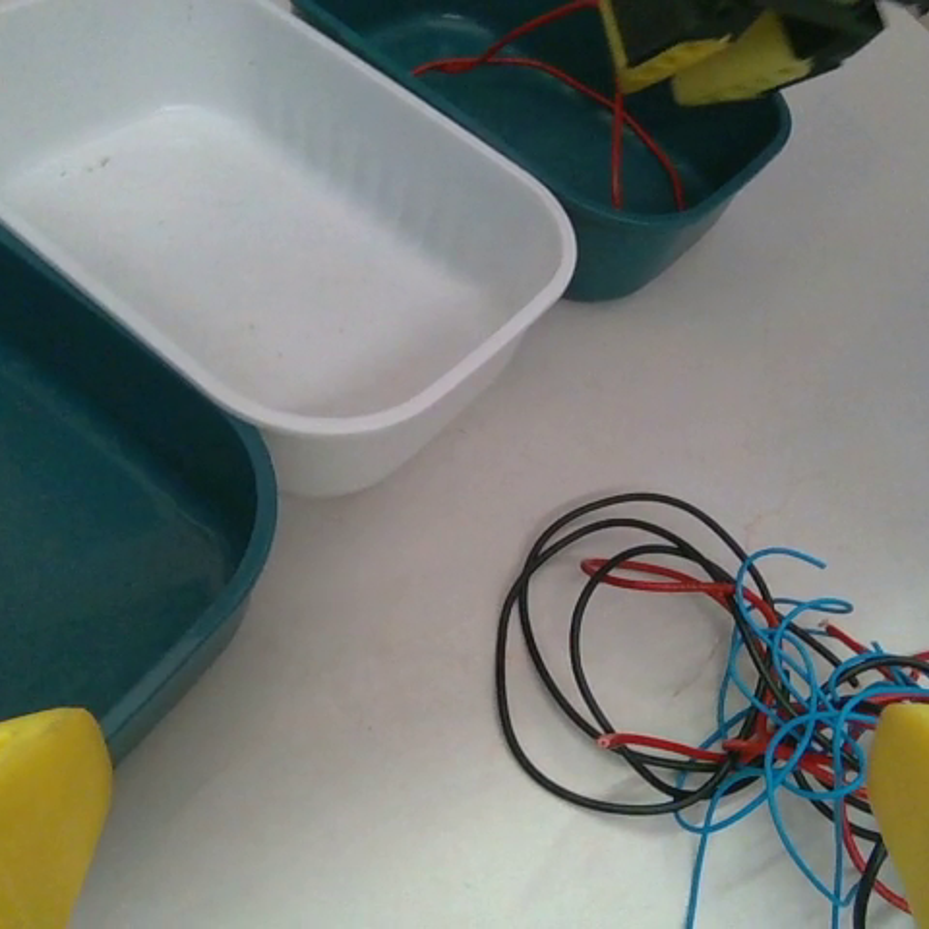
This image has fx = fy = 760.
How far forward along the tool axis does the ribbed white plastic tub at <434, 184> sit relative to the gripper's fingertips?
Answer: 11.2 in
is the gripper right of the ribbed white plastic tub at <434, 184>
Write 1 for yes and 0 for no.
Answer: 1
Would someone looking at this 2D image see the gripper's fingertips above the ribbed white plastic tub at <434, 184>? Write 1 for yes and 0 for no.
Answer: 0
